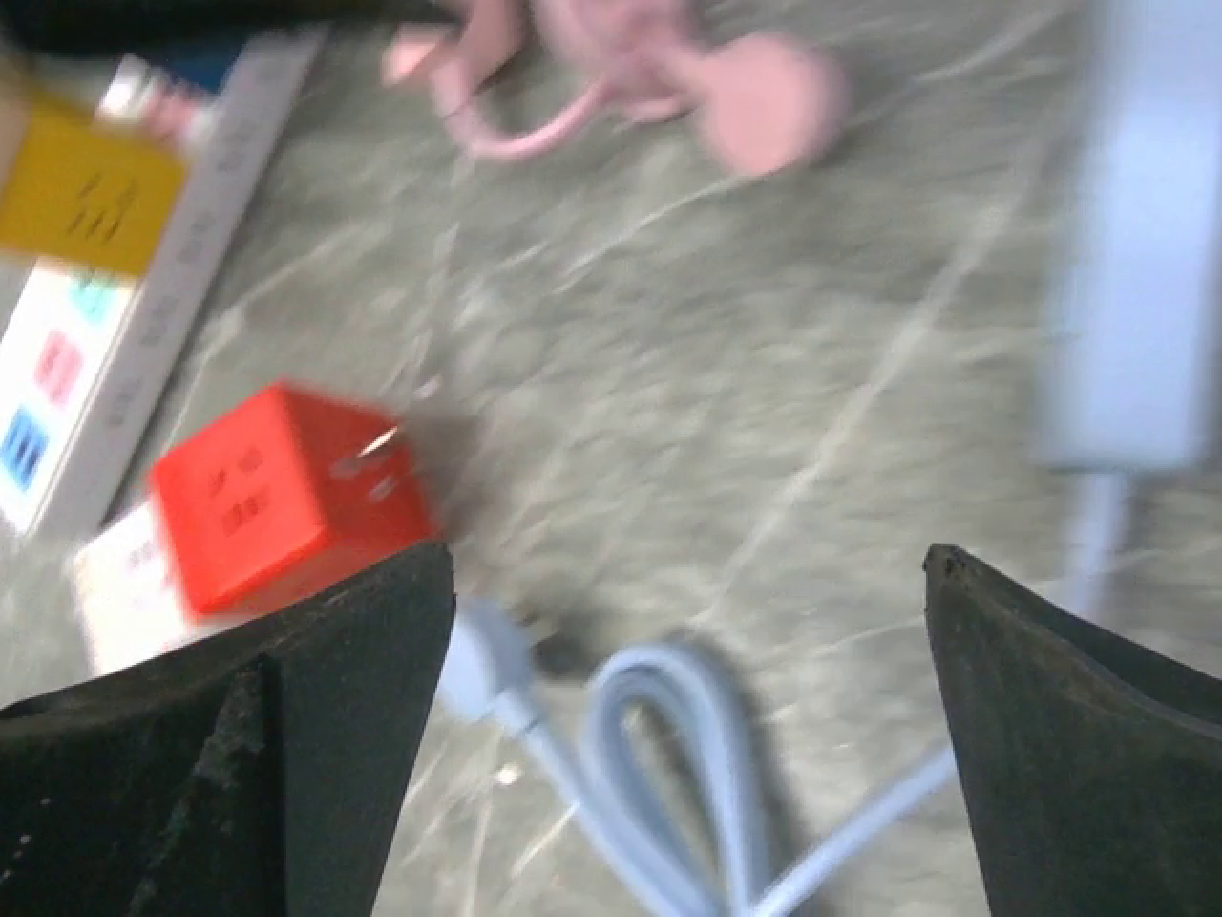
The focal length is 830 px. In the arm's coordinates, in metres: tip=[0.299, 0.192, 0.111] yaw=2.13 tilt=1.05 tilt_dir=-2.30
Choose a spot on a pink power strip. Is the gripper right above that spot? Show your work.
Pink power strip: pixel (760, 86)
Where the gripper would land: (854, 554)
Offset right in the picture ≈ -0.011 m
Offset up in the picture ≈ 0.125 m
Picture right, in the arm's axes = (cos(yaw), sin(yaw)) = (cos(2.13), sin(2.13)) = (-0.531, 0.848)
Picture up, in the arm's axes = (-sin(yaw), cos(yaw)) = (-0.848, -0.531)
Move = offset right × picture right + offset up × picture up = -0.011 × (-0.531, 0.848) + 0.125 × (-0.848, -0.531) = (-0.100, -0.076) m
Target = tip + move = (0.299, 0.192) + (-0.100, -0.076) = (0.199, 0.116) m
Length of the move = √((-0.100)² + (-0.076)²) = 0.126 m
Lined up (within 0.02 m)? 0.126 ≥ 0.02, so no
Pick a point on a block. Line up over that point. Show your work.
Block: pixel (289, 507)
Where the gripper would land: (854, 554)
Offset right in the picture ≈ -0.159 m
Offset up in the picture ≈ 0.015 m
Picture right, in the arm's axes = (cos(yaw), sin(yaw)) = (cos(2.13), sin(2.13)) = (-0.531, 0.848)
Picture up, in the arm's axes = (-sin(yaw), cos(yaw)) = (-0.848, -0.531)
Move = offset right × picture right + offset up × picture up = -0.159 × (-0.531, 0.848) + 0.015 × (-0.848, -0.531) = (0.072, -0.143) m
Target = tip + move = (0.299, 0.192) + (0.072, -0.143) = (0.371, 0.049) m
Length of the move = √(0.072² + (-0.143)²) = 0.160 m
Lined up already (within 0.02 m)? 0.160 ≥ 0.02, so no
